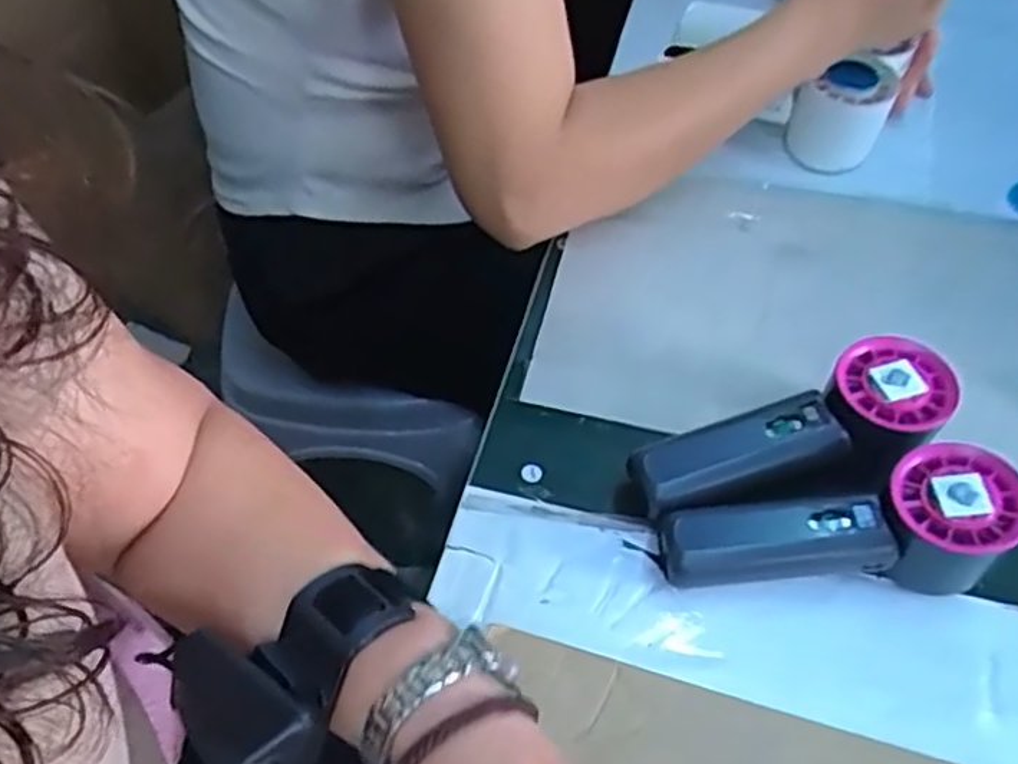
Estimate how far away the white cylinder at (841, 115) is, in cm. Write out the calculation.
Opposite edges: (842, 59), (842, 173)
True size ≈ 7.4 cm
Size in pixels = 173 - 59 = 114 px
Focal length ≈ 840 px
Distance from the camera = focal length × true size / size in pixels = 840 × 7.4 / 114 = 54.5 cm
